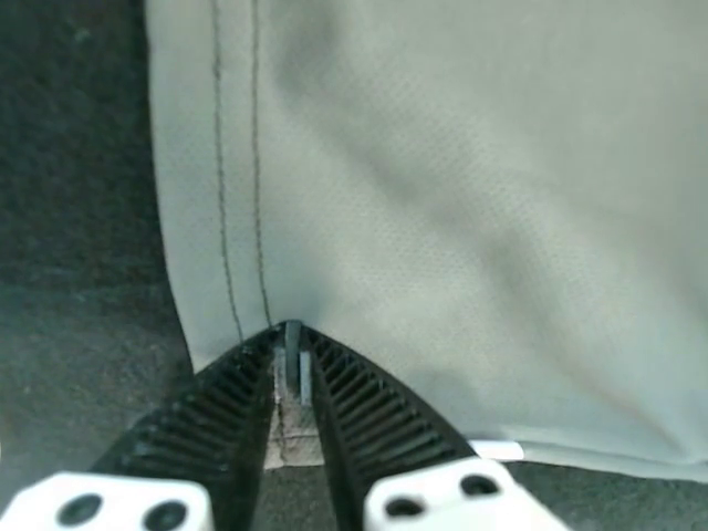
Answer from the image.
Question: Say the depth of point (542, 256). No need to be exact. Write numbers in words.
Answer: one hundred fifty-one millimetres

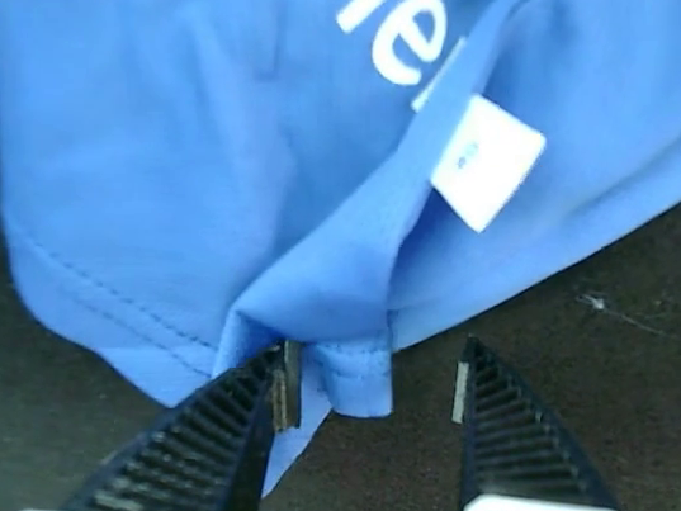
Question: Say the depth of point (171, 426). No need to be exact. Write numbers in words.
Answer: ninety-five millimetres

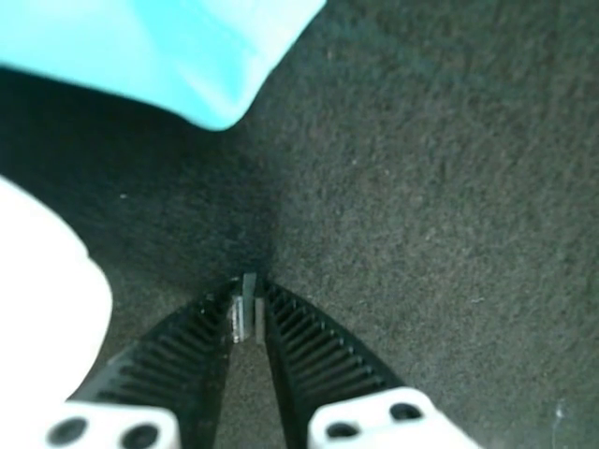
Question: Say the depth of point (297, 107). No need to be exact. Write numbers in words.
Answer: one hundred twenty-eight millimetres

